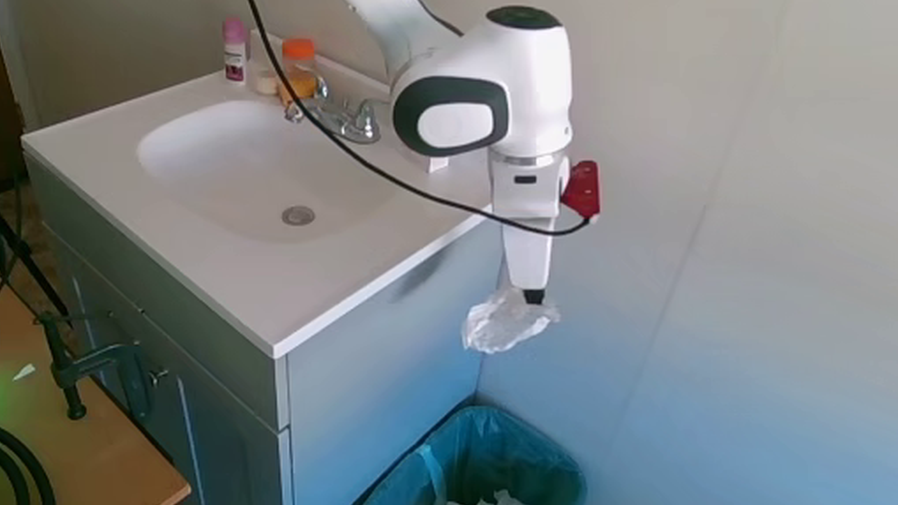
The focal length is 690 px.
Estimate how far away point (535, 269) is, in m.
0.677
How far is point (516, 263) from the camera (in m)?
0.680
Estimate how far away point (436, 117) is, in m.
0.635
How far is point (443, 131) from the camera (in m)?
0.642
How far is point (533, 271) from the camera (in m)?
0.679
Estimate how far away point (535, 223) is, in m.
0.665
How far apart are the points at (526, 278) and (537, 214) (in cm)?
6.8
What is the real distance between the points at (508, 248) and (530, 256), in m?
0.022
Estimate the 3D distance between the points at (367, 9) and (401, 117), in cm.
13.1
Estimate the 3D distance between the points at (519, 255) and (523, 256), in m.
0.004
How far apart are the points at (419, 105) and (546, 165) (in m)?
0.145
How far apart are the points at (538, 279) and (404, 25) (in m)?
0.293
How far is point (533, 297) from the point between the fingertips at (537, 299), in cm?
1.5
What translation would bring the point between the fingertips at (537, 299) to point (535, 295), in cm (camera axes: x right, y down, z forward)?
-0.6, -0.6, -1.5
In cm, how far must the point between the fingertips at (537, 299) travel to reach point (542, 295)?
1.9
